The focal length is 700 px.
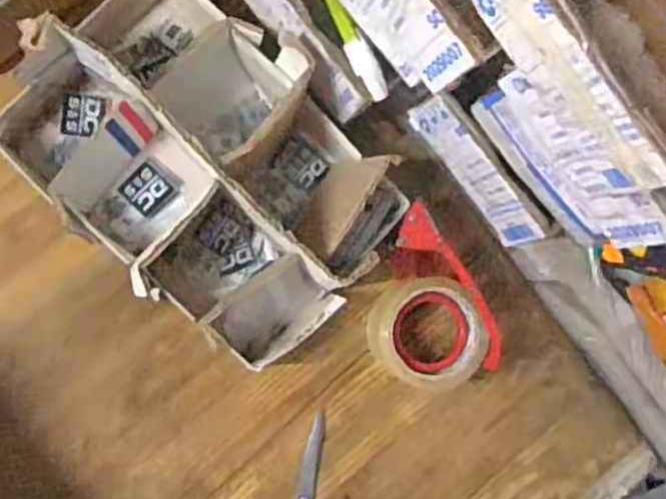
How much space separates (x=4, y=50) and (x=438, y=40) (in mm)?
403

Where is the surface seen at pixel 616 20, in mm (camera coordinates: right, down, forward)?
(168, -135, 435)

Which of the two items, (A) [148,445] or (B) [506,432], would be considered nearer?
(A) [148,445]

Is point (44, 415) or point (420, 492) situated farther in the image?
point (420, 492)

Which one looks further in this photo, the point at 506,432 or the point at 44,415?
the point at 506,432

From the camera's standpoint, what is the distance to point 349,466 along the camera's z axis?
2.196 feet

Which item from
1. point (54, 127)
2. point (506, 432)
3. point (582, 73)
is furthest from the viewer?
point (506, 432)

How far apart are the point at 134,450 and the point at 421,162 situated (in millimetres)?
393

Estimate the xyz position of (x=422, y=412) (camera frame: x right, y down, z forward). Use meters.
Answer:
(0.089, 0.163, 0.694)

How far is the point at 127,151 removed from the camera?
64.7cm

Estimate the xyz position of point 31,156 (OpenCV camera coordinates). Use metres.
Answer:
(-0.274, -0.083, 0.638)

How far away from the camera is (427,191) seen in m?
0.723

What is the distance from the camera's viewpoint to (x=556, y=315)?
28.34 inches

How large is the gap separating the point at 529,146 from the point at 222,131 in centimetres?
27.8

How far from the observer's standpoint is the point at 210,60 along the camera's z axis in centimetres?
63.8

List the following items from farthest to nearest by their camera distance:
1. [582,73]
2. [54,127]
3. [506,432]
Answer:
[506,432] → [54,127] → [582,73]

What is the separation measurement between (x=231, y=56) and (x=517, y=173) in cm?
27.5

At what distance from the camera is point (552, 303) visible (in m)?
0.718

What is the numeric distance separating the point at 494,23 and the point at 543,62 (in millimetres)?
39

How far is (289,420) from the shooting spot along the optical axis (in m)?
0.659

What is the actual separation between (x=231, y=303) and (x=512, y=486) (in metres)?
0.344

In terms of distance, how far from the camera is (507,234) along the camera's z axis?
660 mm

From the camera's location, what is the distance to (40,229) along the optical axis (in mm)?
641
